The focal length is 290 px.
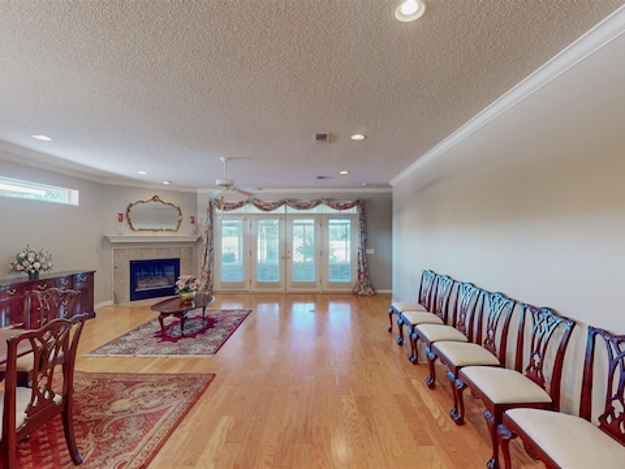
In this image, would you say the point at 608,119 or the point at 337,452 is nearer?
the point at 608,119

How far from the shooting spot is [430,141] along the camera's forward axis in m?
3.51

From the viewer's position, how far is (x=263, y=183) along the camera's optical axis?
628 cm

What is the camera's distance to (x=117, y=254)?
6.09 meters

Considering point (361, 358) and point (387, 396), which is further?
point (361, 358)

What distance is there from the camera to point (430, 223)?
416 centimetres

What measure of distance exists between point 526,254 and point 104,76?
336cm

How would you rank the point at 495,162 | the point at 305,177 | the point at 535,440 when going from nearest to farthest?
the point at 535,440, the point at 495,162, the point at 305,177

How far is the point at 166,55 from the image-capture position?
5.96ft

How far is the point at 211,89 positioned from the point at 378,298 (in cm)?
553

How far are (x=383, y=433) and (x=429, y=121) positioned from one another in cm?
278

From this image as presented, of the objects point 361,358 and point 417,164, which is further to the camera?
point 417,164

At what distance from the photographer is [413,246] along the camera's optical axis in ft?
16.4

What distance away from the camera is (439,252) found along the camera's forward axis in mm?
3899

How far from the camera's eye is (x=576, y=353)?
181cm

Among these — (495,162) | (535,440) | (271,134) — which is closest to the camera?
(535,440)

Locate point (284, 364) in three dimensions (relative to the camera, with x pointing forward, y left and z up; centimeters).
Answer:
(326, 31, -146)

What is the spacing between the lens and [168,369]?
3.15 meters

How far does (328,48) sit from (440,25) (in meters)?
0.62

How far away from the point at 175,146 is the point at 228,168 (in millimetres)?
1208

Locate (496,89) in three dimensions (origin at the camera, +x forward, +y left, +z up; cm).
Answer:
(223, -143, 112)

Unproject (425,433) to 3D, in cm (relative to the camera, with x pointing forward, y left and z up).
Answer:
(211, -82, -145)

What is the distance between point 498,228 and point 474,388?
4.52ft
